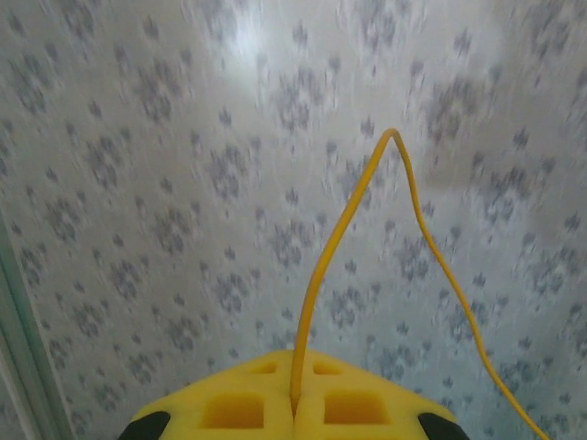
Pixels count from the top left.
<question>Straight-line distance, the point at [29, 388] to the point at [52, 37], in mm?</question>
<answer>410</answer>
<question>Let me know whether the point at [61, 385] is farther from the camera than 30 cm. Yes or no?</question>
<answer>Yes</answer>
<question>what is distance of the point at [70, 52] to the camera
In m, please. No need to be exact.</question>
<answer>0.32</answer>
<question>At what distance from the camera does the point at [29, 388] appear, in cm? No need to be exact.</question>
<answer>47</answer>
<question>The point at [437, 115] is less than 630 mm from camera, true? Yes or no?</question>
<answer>Yes</answer>
